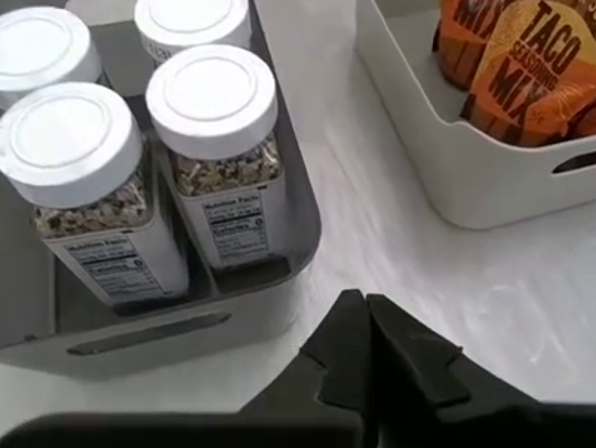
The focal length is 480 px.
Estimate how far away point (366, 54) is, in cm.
32.0
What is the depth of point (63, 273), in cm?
25.3
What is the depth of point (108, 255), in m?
0.186
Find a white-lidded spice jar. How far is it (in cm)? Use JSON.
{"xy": [70, 152], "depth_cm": 15.5}
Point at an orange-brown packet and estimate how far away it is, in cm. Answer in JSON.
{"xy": [584, 5], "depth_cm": 21.6}
